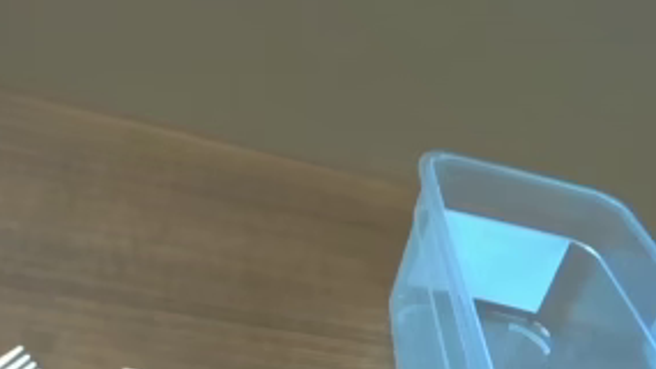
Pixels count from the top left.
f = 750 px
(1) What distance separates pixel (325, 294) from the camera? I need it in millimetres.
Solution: 456 mm.
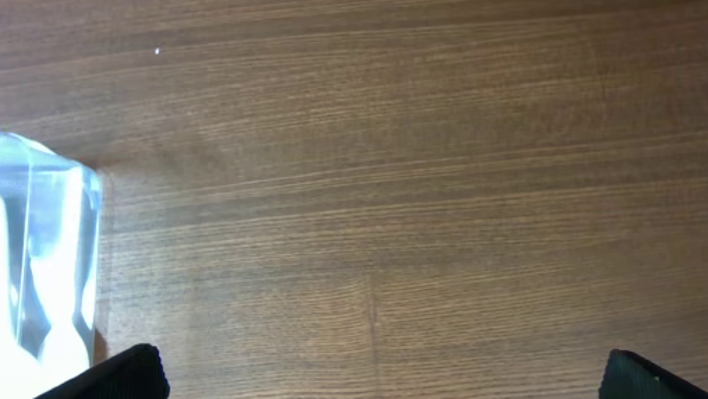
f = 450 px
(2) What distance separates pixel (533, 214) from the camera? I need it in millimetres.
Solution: 288 mm.
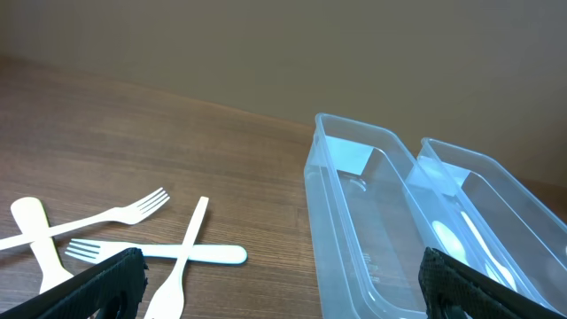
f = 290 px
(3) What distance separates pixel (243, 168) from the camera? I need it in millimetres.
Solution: 431 mm.
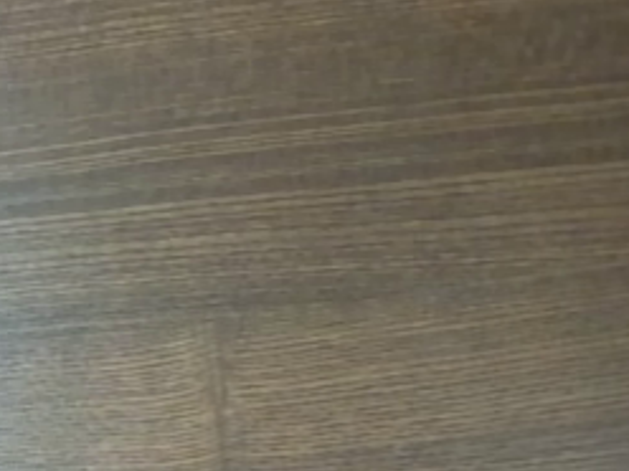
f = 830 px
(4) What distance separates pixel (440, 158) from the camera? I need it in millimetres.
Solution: 303 mm.
